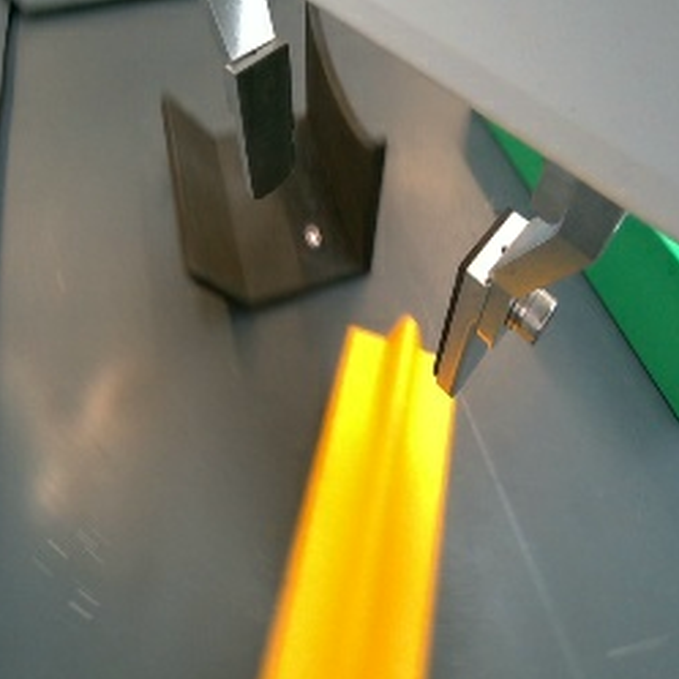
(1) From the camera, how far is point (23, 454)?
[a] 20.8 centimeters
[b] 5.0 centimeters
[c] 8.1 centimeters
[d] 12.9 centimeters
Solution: [a] 20.8 centimeters
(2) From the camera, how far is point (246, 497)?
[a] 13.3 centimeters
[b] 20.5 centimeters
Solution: [b] 20.5 centimeters
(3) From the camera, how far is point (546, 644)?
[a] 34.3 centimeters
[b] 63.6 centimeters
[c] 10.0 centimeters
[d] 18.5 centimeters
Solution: [d] 18.5 centimeters
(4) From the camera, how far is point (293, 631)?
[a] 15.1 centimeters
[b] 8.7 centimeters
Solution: [a] 15.1 centimeters
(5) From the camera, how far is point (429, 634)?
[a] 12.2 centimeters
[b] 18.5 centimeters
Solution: [b] 18.5 centimeters
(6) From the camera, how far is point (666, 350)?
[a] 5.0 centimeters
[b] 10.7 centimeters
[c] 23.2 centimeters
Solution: [c] 23.2 centimeters
